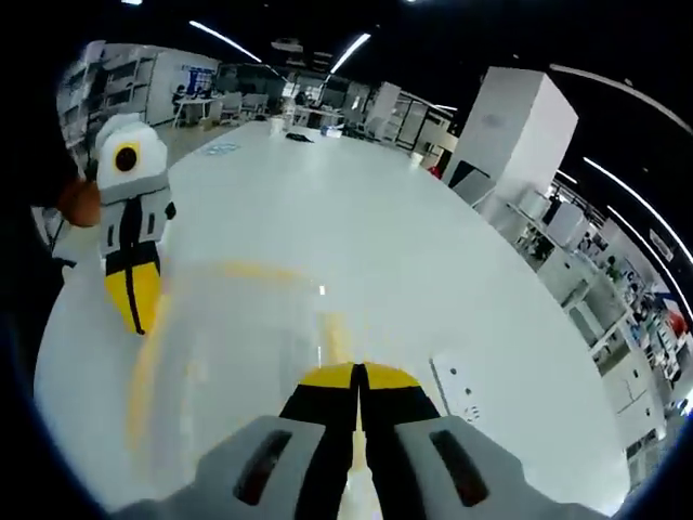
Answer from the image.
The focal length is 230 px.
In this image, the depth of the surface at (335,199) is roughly 53.0 centimeters.
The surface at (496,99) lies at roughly 204.7 centimeters from the camera.
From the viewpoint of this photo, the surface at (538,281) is 60.1 centimeters away.
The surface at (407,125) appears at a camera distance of 519.1 centimeters.
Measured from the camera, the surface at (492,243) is 69.0 centimeters away.
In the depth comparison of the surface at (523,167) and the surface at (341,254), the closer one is the surface at (341,254).
